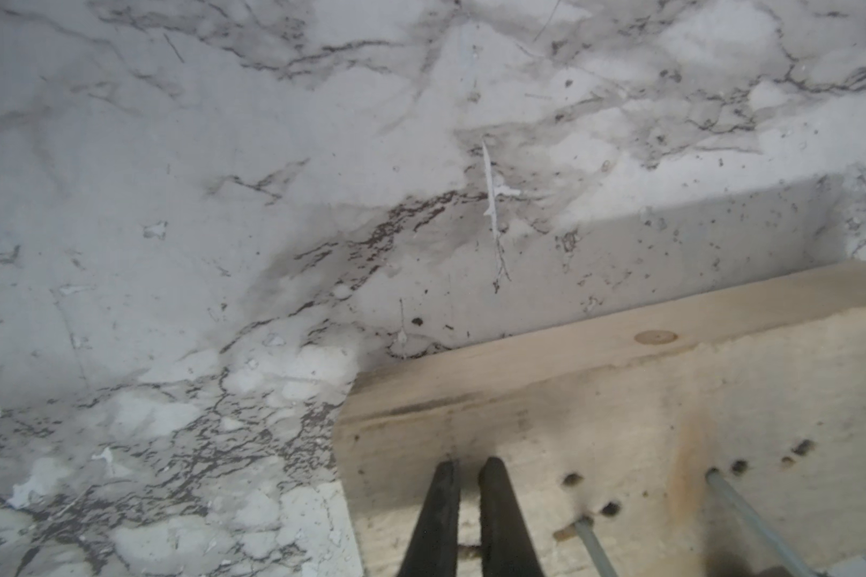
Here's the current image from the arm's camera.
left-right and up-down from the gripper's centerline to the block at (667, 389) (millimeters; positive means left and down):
-51, -22
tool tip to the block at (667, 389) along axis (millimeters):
6
